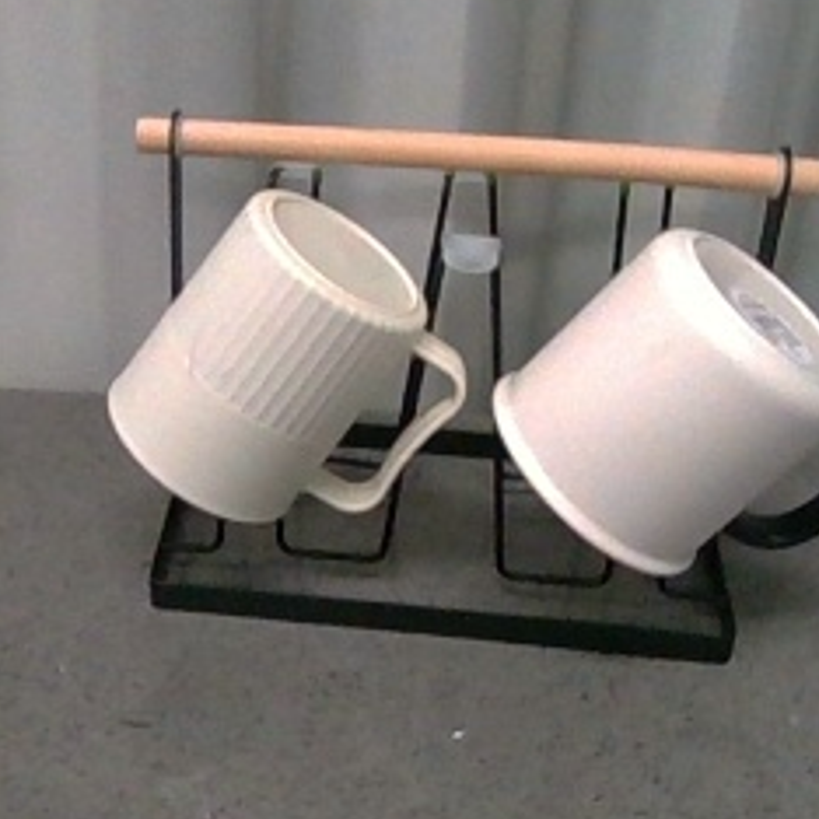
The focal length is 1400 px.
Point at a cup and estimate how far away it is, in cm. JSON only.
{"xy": [299, 323], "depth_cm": 46.3}
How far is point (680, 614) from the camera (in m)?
0.538
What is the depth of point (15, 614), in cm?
54.6
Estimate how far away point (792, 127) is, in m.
0.625
